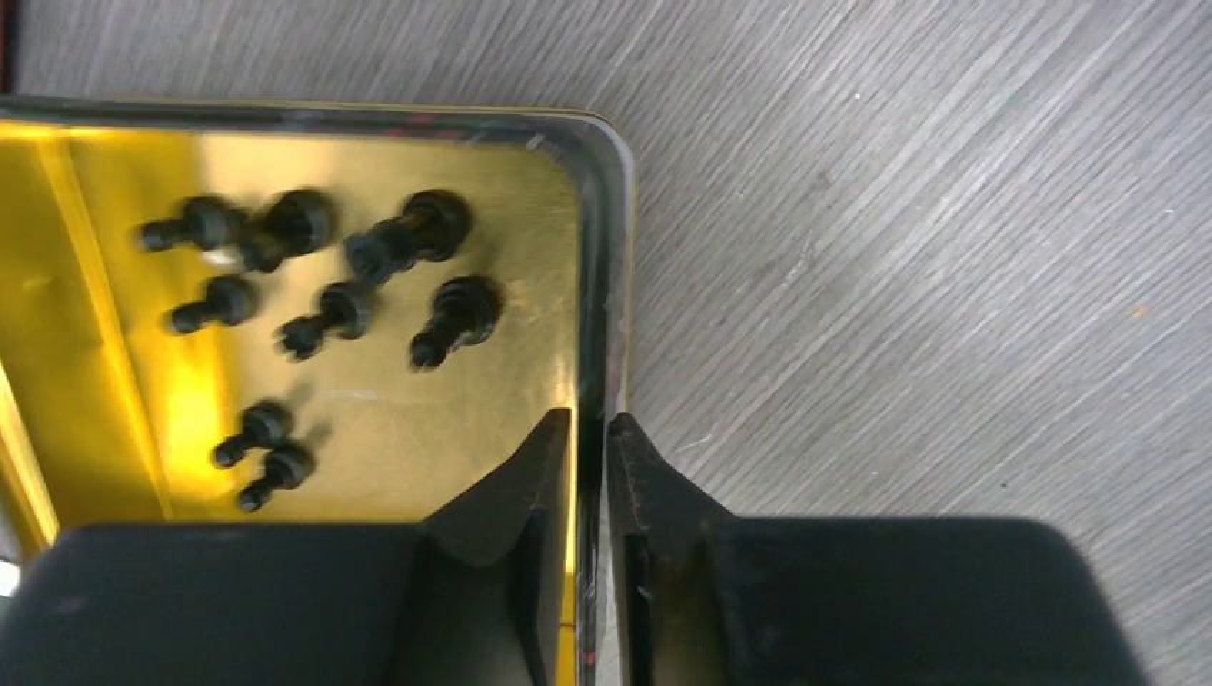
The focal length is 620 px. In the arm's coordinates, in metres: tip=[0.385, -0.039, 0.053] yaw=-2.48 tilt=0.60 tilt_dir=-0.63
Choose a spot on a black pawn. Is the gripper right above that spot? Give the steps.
Black pawn: at (460, 325)
Going straight down, the gripper lands at: (586, 425)
Offset right in the picture ≈ -0.037 m
Offset up in the picture ≈ 0.019 m
Picture right, in the arm's axes = (cos(yaw), sin(yaw)) = (cos(-2.48), sin(-2.48)) = (-0.789, -0.614)
Picture up, in the arm's axes = (-sin(yaw), cos(yaw)) = (0.614, -0.789)
Move = offset right × picture right + offset up × picture up = -0.037 × (-0.789, -0.614) + 0.019 × (0.614, -0.789) = (0.041, 0.008) m
Goal = tip + move = (0.385, -0.039) + (0.041, 0.008) = (0.426, -0.031) m
Length of the move = √(0.041² + 0.008²) = 0.042 m
Lined up (within 0.02 m)? 0.042 ≥ 0.02, so no
